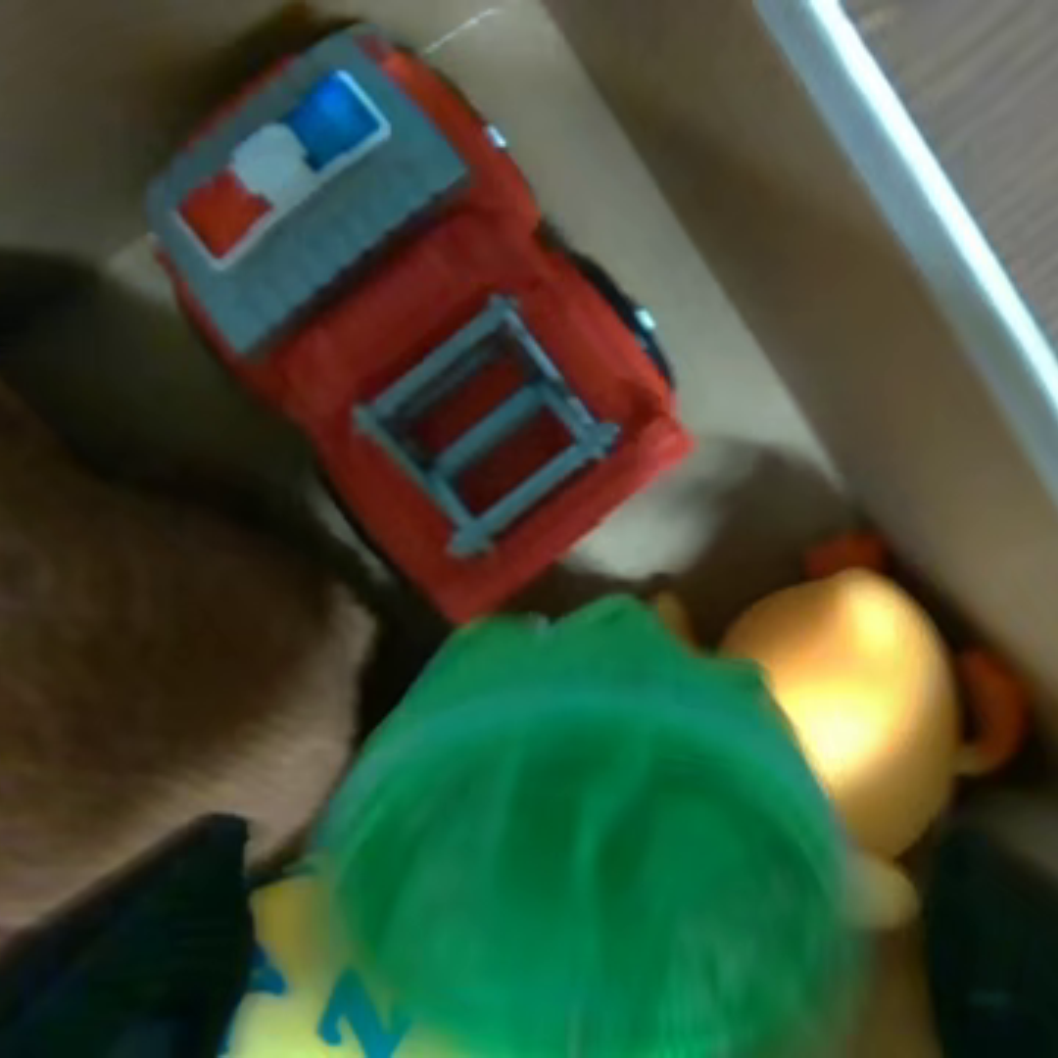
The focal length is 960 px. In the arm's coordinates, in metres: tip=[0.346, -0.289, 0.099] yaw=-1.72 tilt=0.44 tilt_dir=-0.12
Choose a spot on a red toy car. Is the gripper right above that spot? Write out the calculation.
Red toy car: at (392, 298)
Where the gripper would land: (561, 867)
Gap right in the picture: about -0.024 m
Gap up in the picture: about 0.065 m
Picture right, in the arm's axes = (cos(yaw), sin(yaw)) = (cos(-1.72), sin(-1.72)) = (-0.149, -0.989)
Picture up, in the arm's axes = (-sin(yaw), cos(yaw)) = (0.989, -0.149)
Move = gap right * picture right + gap up * picture up = -0.024 * (-0.149, -0.989) + 0.065 * (0.989, -0.149) = (0.068, 0.014) m
Target = tip + move = (0.346, -0.289) + (0.068, 0.014) = (0.414, -0.275) m
Distance to move = sqrt(0.068^2 + 0.014^2) = 0.069 m
Lined up (within 0.02 m)? 0.069 >= 0.02, so no
